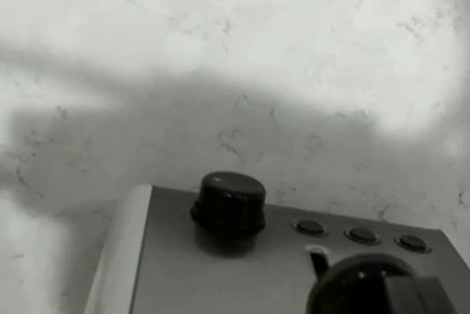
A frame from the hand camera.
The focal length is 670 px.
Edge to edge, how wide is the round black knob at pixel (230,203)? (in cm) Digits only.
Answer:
2.7
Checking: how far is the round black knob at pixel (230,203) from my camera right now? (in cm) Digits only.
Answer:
25.4
